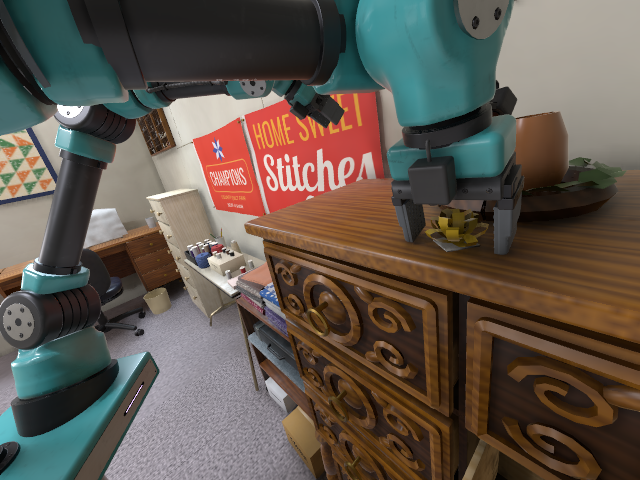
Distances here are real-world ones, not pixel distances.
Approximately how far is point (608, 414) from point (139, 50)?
414 mm

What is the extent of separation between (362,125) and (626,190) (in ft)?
1.841

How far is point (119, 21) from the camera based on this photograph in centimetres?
14.3

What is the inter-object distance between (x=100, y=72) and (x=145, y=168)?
3.328 meters

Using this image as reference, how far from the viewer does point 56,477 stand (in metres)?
0.433

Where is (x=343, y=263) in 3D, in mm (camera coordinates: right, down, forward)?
(35, 35, 385)

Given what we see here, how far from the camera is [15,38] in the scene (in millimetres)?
125

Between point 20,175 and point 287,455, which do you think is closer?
point 287,455

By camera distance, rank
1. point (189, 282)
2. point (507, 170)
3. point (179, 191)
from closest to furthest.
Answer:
1. point (507, 170)
2. point (179, 191)
3. point (189, 282)

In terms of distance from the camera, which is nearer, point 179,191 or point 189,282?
point 179,191

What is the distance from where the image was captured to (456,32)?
15.9 cm

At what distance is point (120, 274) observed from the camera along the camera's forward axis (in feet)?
9.122

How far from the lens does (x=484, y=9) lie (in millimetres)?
159

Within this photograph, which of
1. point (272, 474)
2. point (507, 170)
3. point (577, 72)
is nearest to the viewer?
point (507, 170)

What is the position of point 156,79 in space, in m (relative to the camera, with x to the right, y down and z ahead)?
(-0.113, -0.111, 0.179)

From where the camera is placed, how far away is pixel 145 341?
2152mm

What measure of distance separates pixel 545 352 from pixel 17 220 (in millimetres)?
3565

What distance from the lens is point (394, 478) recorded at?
504mm

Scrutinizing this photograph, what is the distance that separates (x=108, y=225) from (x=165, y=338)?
1194mm

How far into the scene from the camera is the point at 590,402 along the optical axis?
21.0cm

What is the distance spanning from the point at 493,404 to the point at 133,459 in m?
1.728

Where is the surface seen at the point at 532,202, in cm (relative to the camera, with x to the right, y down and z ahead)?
(23.4, -4.1, 28.5)

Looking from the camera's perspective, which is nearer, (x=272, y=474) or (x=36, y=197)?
(x=272, y=474)
